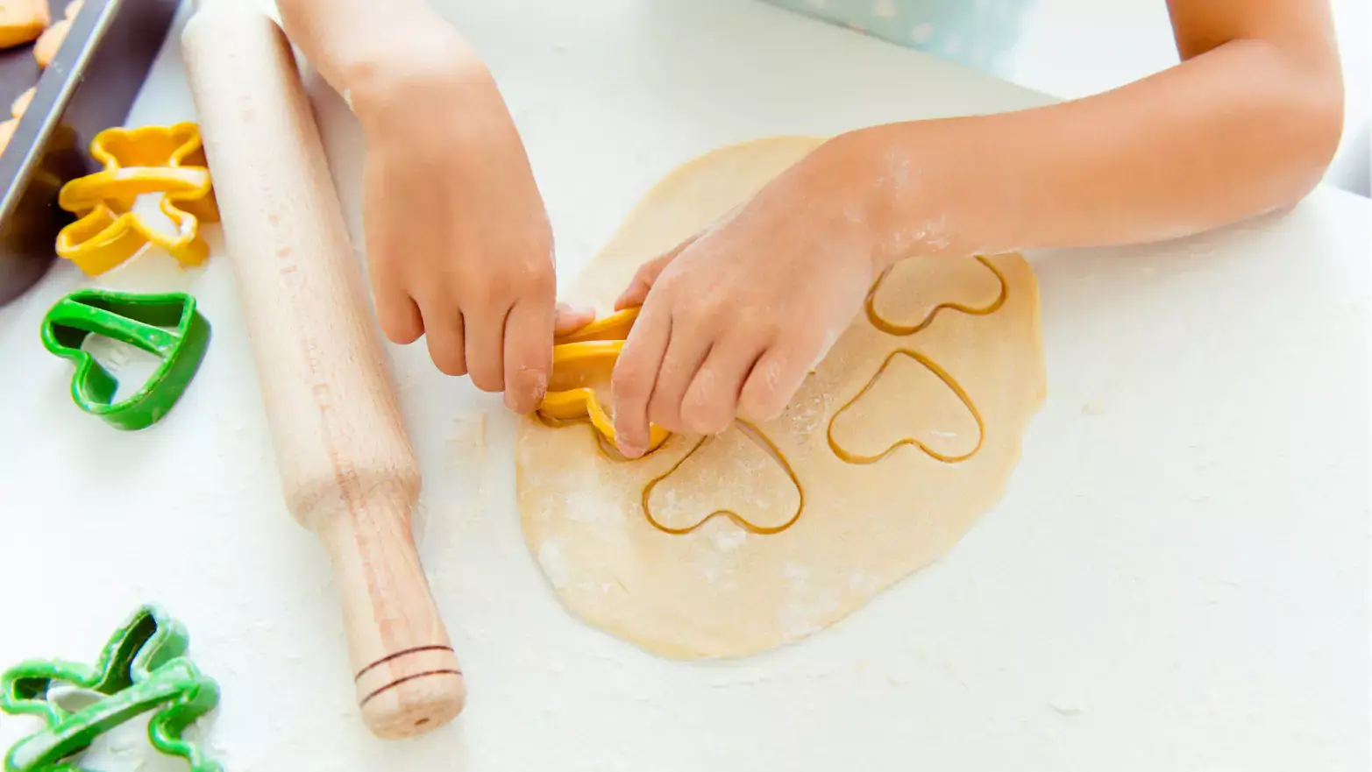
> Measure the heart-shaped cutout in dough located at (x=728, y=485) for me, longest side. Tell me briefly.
It's about 5.3 cm long.
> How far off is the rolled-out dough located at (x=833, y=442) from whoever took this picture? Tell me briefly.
42.0 cm from the camera.
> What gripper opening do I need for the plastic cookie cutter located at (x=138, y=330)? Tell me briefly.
5.9 cm, roughly.
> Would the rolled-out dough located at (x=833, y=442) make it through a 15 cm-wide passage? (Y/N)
N.
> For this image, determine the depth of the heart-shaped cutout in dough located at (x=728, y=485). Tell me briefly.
Depth: 41.3 cm.
